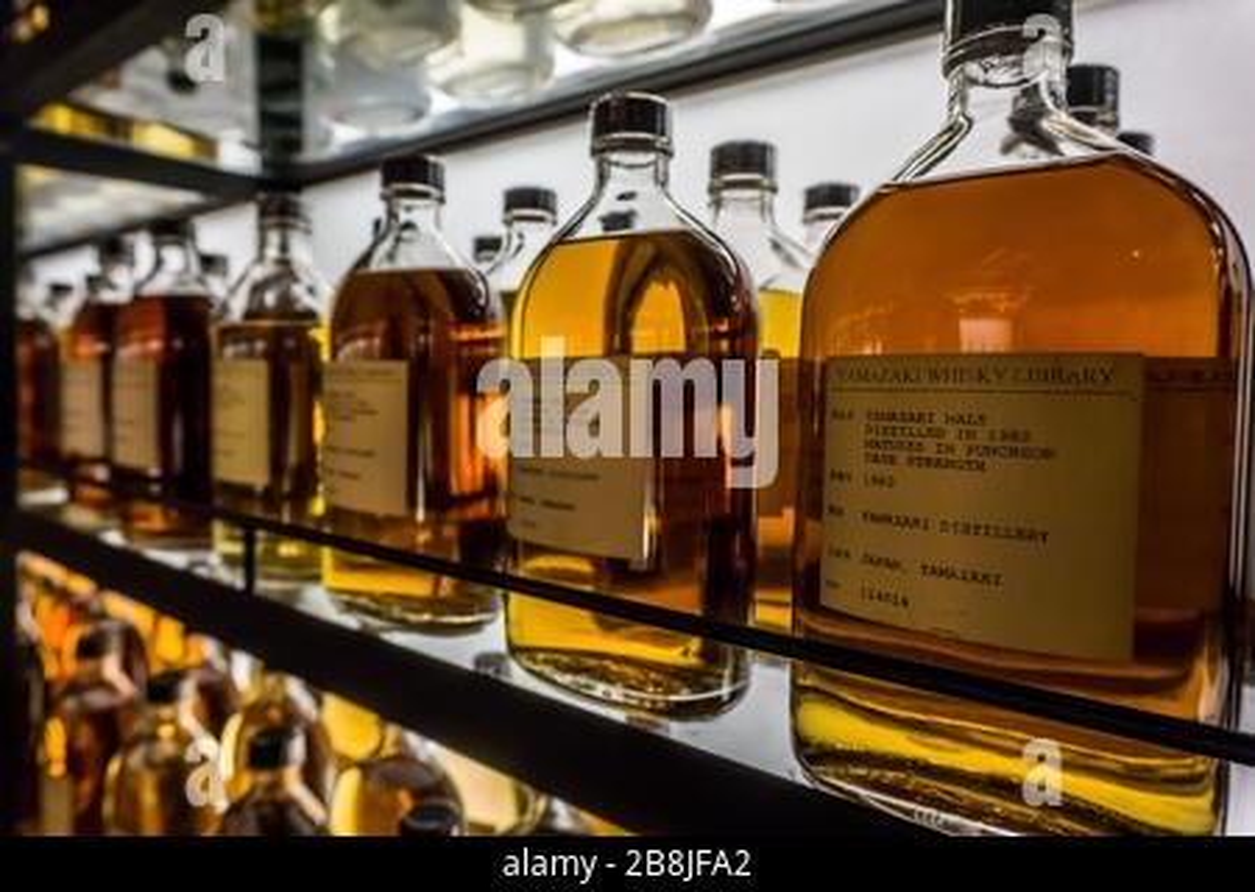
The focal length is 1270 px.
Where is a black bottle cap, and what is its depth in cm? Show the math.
Location: (631, 121)
Opposite edges: (592, 118), (670, 124)
Size in pixels = sqrt((670 - 592)^2 + (124 - 118)^2) = 78 px
Physical size ≈ 2.6 cm
Depth = focal length * physical size / size in pixels = 1270 * 2.6 / 78 = 42.3 cm
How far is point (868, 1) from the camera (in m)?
0.522
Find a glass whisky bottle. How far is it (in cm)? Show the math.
Location: (626, 491)
Opposite edges: (637, 96), (637, 703)
Size in pixels = 703 - 96 = 607 px
Physical size ≈ 19.9 cm
Depth = focal length * physical size / size in pixels = 1270 * 19.9 / 607 = 41.6 cm
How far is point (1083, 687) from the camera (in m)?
0.318
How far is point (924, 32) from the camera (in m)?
0.527
